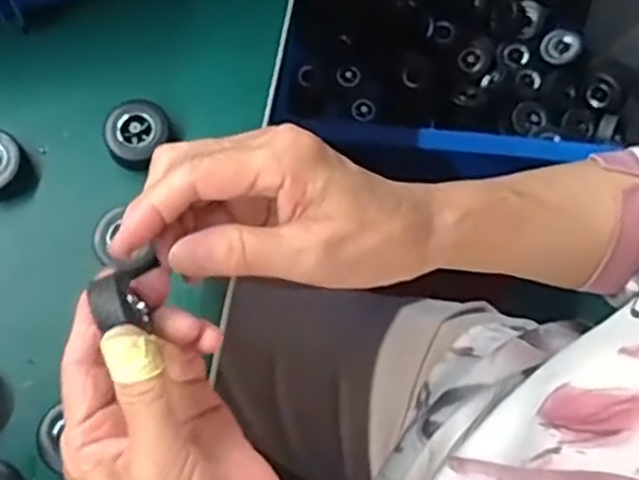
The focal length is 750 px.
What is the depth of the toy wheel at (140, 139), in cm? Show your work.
Edge pixels: (138, 99), (138, 170)
Actual size ≈ 4.1 cm
Size in the image = 170 - 99 = 71 px
Depth = focal length * actual size / size in the image = 750 * 4.1 / 71 = 43.3 cm
